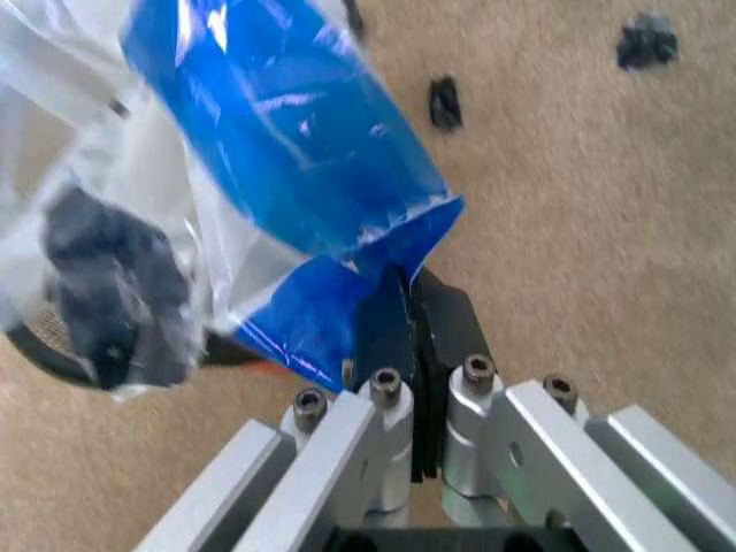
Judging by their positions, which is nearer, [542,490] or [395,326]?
[542,490]

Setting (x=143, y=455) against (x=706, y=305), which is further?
(x=143, y=455)

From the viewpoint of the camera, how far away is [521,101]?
0.428 meters

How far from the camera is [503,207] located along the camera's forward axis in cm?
41.2

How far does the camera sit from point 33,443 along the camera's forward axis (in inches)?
18.90

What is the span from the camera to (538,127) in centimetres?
41.9

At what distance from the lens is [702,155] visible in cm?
37.4

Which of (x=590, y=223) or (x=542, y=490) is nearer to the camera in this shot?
(x=542, y=490)

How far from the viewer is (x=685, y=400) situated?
1.102ft

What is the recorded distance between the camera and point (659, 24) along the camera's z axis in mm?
405

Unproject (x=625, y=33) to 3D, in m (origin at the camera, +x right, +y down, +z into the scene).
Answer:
(0.289, -0.205, 0.413)

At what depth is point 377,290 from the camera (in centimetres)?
11.9

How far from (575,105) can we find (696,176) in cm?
12.6

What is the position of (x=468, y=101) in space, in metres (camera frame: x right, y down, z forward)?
(0.122, -0.157, 0.442)

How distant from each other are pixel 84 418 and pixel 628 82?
71.0 centimetres

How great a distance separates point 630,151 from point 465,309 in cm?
39.0

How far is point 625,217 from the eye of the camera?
380 millimetres

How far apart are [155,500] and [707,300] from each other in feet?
1.962

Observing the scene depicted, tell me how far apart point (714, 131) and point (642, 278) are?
5.42 inches

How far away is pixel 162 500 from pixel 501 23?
583mm

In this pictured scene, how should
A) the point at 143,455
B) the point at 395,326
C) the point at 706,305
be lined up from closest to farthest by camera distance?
the point at 395,326 < the point at 706,305 < the point at 143,455

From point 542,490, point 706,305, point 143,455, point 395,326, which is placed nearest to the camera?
point 542,490

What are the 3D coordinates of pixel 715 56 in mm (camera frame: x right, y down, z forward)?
(364, -173, 388)
